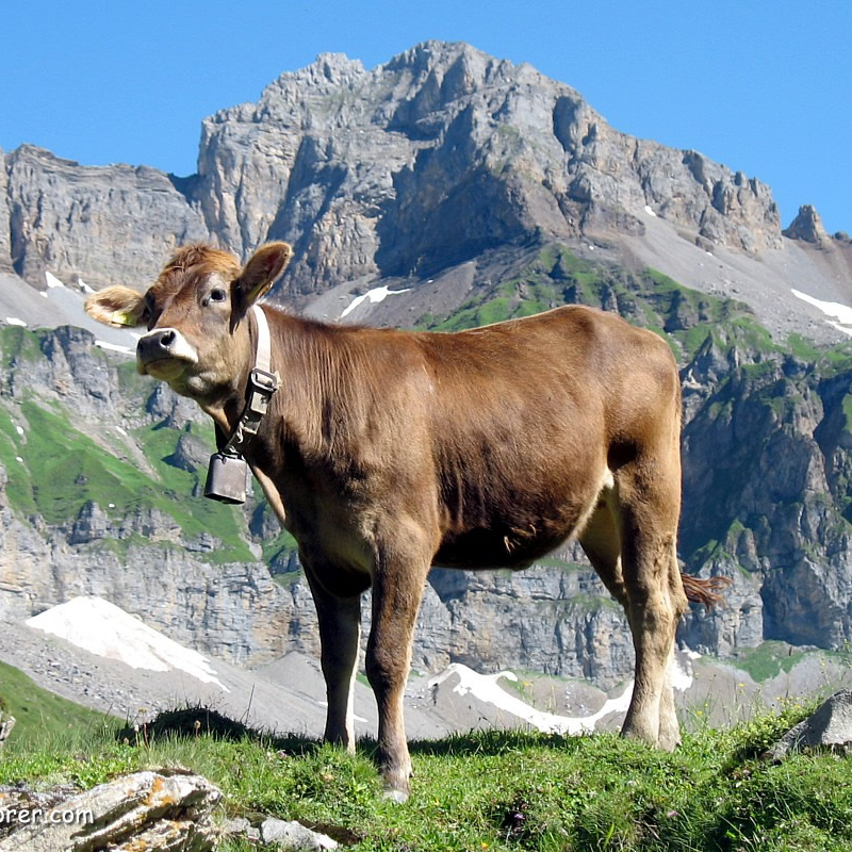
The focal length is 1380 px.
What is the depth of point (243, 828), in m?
9.60
